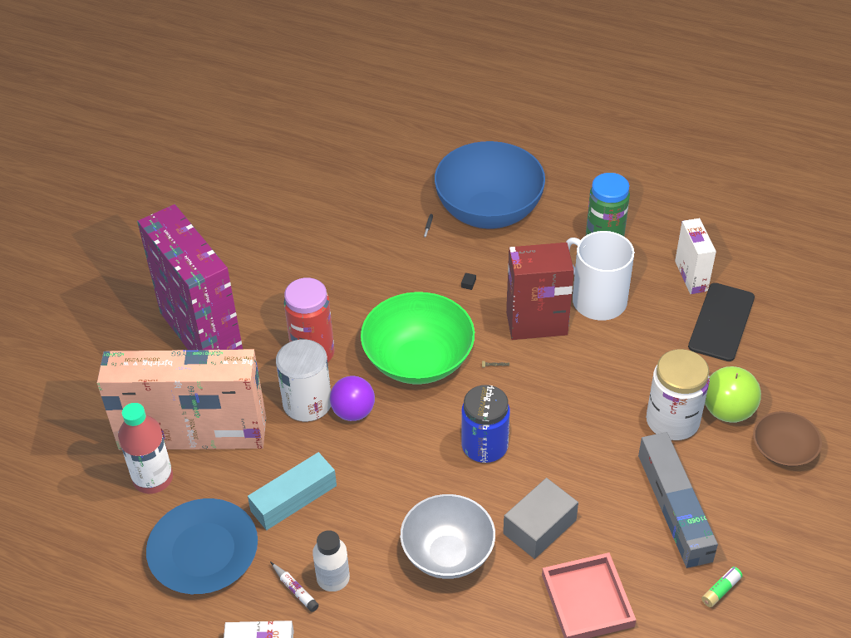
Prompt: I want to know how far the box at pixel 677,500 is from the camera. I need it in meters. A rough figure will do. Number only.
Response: 1.8

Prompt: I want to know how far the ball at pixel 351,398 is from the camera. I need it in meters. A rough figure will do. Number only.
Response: 1.9

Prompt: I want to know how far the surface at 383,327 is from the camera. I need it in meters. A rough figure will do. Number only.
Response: 2.1

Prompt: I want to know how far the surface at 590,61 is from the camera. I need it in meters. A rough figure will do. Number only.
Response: 2.5

